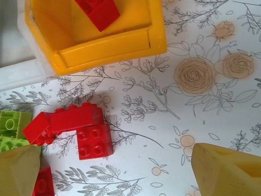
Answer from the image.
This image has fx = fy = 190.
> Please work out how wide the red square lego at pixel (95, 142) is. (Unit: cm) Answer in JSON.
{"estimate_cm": 3.5}
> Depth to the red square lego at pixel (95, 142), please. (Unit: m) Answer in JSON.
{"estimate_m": 0.193}
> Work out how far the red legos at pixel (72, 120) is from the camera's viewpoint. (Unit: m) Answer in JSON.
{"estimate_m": 0.193}
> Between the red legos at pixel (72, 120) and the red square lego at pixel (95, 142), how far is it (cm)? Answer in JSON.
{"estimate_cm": 3.2}
